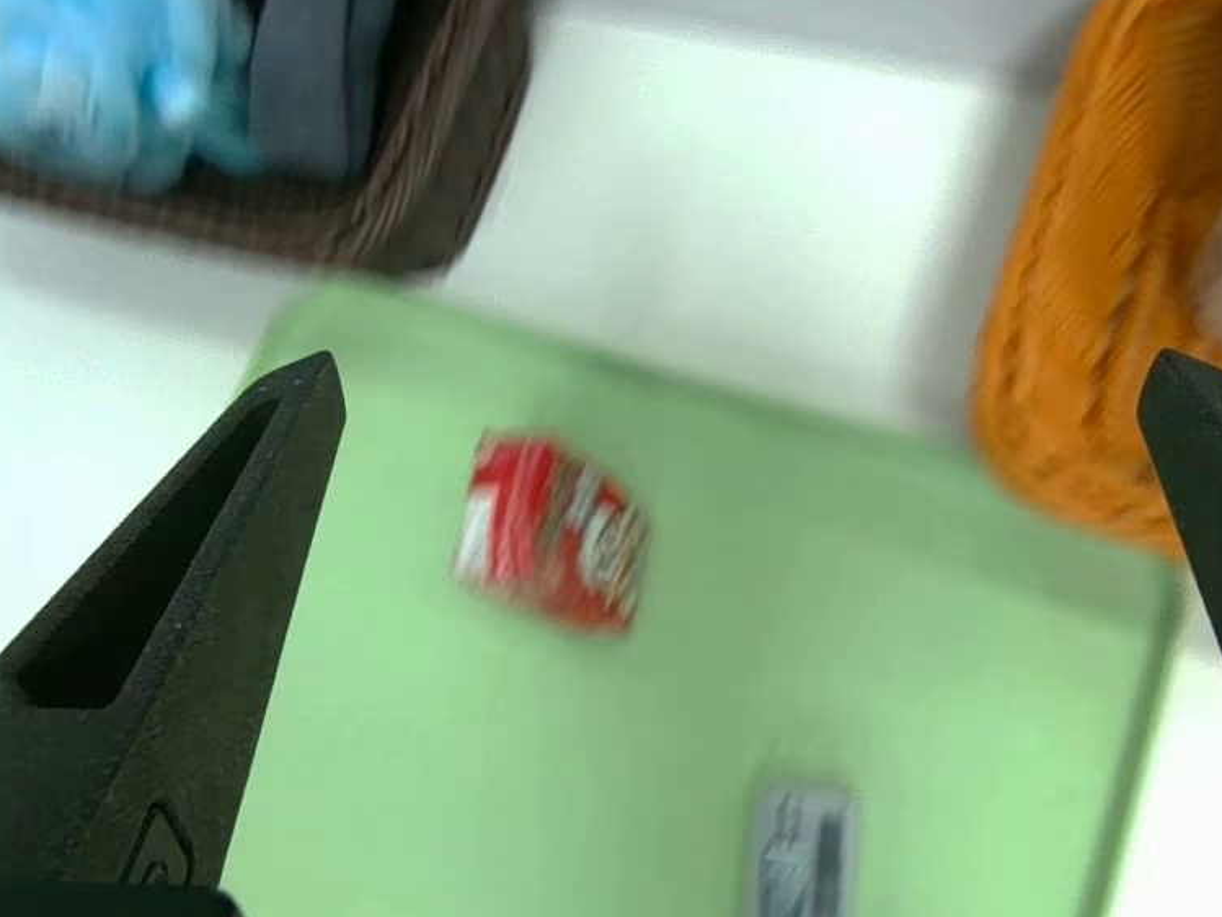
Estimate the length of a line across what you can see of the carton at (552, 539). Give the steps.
Physical span ~ 5.5 cm
Edge pixels: (540, 616), (567, 448)
Span in pixels = sqrt((567 - 540)**2 + (616 - 448)**2) = 170 px
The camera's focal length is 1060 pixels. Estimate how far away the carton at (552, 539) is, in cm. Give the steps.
Distance from the camera = focal length * physical span / span in pixels = 1060 * 5.5 / 170 = 34.3 cm
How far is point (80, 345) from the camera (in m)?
0.516
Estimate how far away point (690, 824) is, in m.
0.373
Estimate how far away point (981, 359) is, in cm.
32.1
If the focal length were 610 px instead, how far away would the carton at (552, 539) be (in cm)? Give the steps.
Distance from the camera = focal length * physical span / span in pixels = 610 * 5.5 / 170 = 19.7 cm
